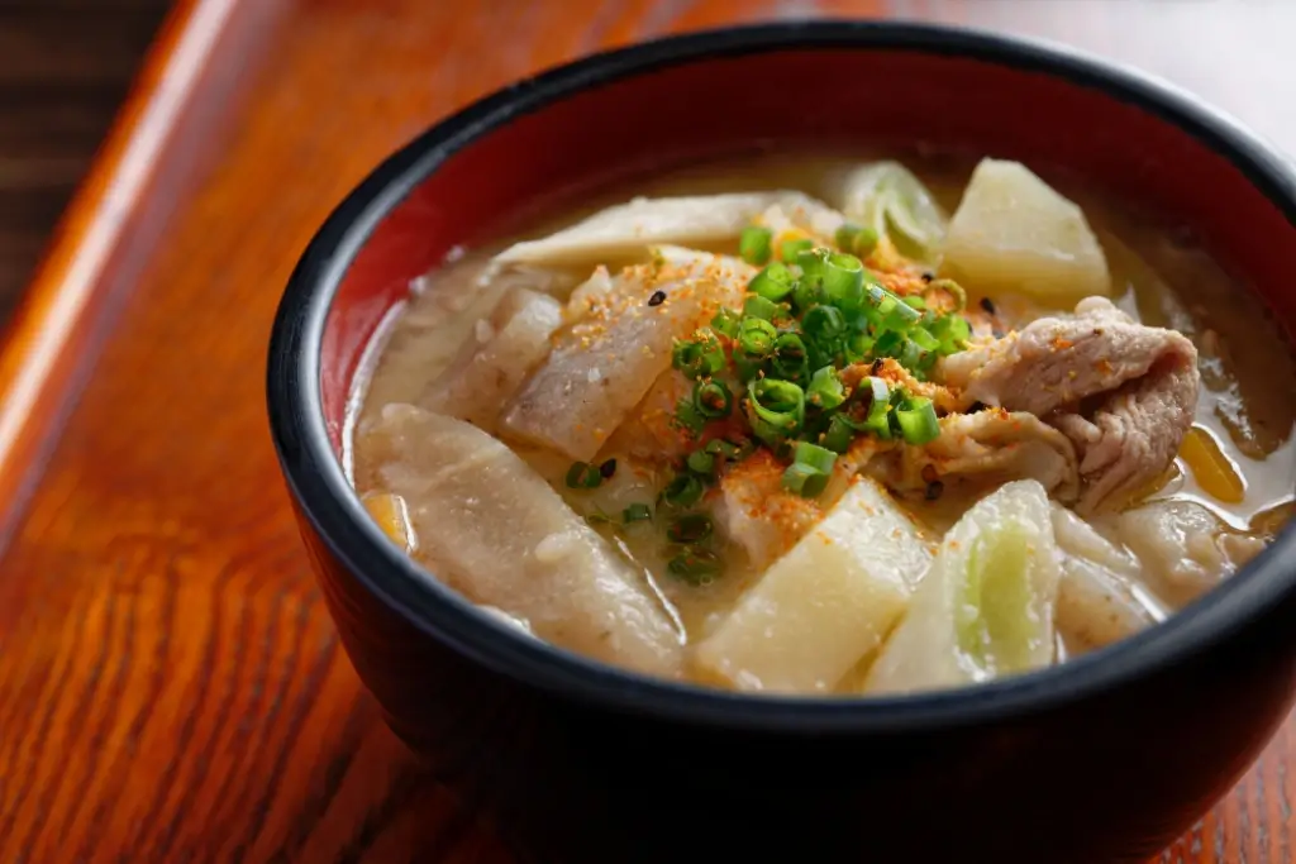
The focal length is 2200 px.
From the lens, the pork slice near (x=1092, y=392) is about 10.3 inches away.
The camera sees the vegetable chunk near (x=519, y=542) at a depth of 10.2 inches.
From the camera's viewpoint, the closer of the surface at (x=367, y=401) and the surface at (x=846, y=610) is the surface at (x=846, y=610).
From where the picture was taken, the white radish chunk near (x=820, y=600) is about 9.5 inches away.
